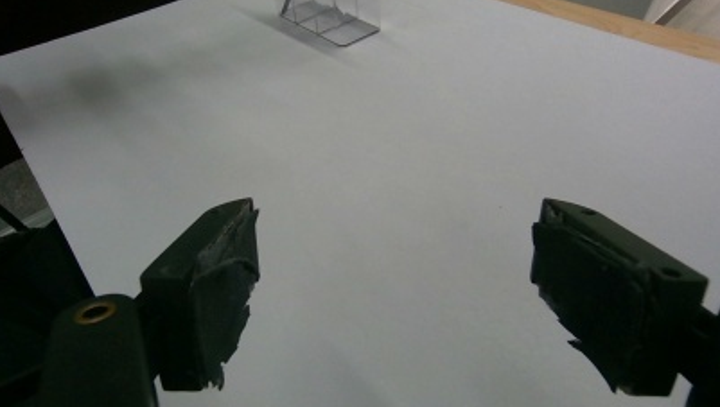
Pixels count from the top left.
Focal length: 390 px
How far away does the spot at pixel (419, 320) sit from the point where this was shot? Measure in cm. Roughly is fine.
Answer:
21 centimeters
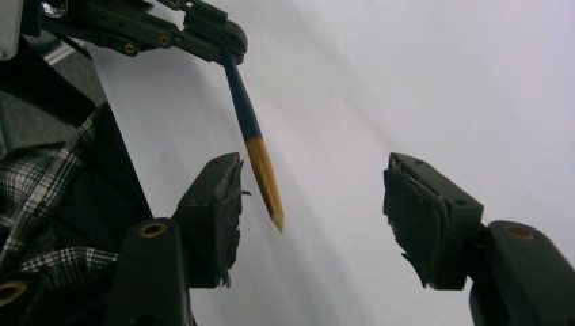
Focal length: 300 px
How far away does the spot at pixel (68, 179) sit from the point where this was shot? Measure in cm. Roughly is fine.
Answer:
30 centimeters
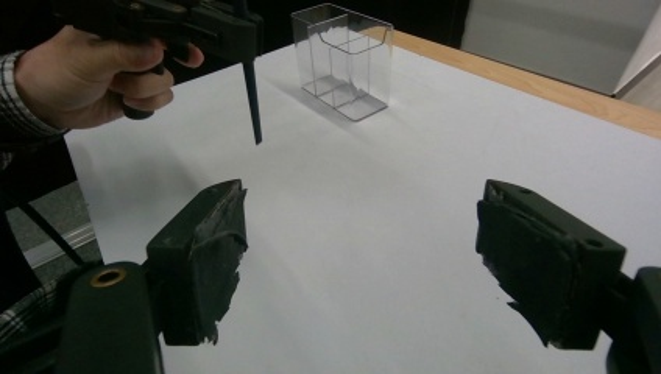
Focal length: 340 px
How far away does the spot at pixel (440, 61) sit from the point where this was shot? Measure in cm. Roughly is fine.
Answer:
56 centimeters
